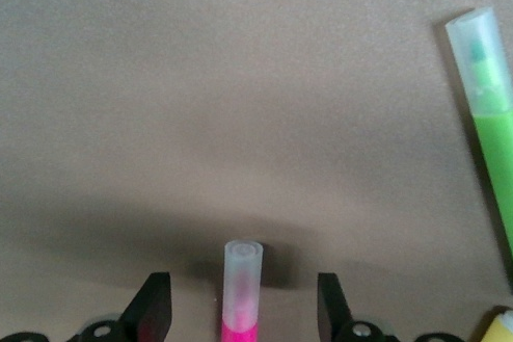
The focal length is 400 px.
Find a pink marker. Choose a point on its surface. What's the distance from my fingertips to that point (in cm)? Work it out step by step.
Where the fingertips would meet: pixel (243, 309), depth ≈ 16.4 cm
Pink marker: pixel (241, 330), depth ≈ 17.3 cm
Forward = object depth − fingertip depth = 17.3 − 16.4 = 0.9 cm
Right of the fingertips ≈ -0.2 cm
Down from the fingertips ≈ 1.2 cm
Distance = √(forward² + right² + down²) = √(0.9² + (-0.2)² + 1.2²) = 1.5 cm
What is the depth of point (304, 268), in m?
0.175
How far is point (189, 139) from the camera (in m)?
0.156
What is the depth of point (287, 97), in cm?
15.1
